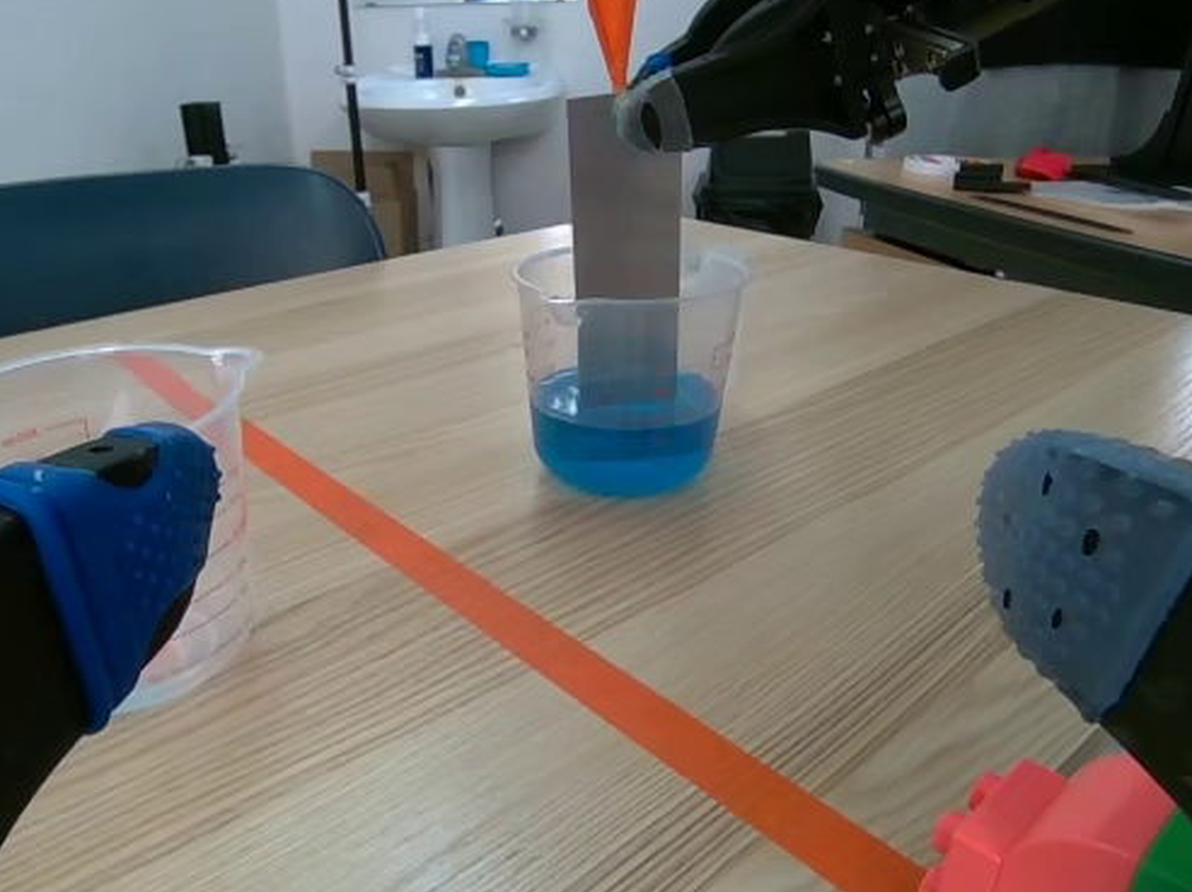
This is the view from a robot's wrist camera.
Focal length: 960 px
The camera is 7.2 inches above the table.
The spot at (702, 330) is 2.9 inches above the table.
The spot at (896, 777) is 0.0 inches above the table.
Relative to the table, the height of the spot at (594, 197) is 4.6 inches.
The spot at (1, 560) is 5.6 inches above the table.
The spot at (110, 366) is 3.3 inches above the table.
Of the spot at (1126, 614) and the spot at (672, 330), the spot at (1126, 614) is higher.
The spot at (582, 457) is 0.8 inches above the table.
